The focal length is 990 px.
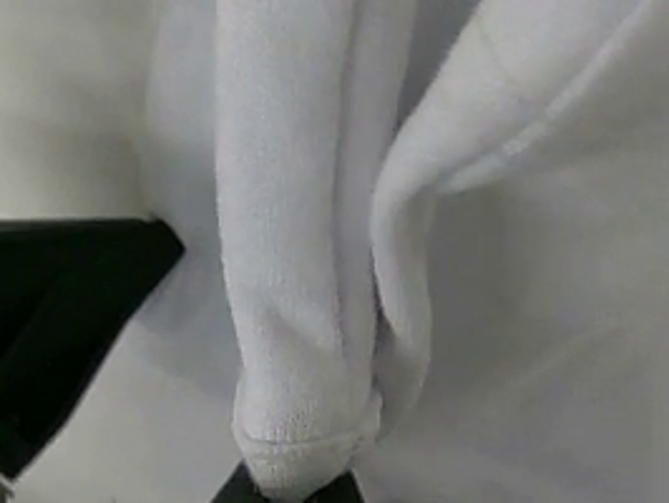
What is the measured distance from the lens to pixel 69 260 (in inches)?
10.69

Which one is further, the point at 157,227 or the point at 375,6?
the point at 157,227

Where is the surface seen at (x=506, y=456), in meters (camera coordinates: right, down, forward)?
(0.040, 0.048, 0.227)

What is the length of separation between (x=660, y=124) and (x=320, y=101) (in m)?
0.08

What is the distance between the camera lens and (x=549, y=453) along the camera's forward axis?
22.7 centimetres

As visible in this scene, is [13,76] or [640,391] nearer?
[640,391]

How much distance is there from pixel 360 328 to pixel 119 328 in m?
0.16

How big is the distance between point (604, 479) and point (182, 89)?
0.15 metres

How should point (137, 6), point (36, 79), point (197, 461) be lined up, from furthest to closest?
1. point (197, 461)
2. point (36, 79)
3. point (137, 6)

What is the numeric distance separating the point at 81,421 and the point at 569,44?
0.28 m

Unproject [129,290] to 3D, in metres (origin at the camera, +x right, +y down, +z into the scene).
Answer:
(-0.059, 0.012, 0.284)

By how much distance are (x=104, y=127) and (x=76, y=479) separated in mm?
160

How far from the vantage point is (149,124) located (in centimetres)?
29.0

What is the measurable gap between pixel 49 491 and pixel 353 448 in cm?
31.5

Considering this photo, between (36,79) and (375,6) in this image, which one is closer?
(375,6)

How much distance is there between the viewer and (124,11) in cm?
27.9

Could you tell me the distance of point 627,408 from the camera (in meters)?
0.22

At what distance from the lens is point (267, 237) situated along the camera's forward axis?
0.13 m

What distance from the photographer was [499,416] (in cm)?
22.6

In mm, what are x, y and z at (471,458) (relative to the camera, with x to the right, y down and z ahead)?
(32, 48, 227)

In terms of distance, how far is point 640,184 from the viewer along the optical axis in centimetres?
19.0

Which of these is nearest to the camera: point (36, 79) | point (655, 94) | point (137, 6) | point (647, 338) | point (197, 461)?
point (655, 94)

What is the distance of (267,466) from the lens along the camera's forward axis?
125 mm
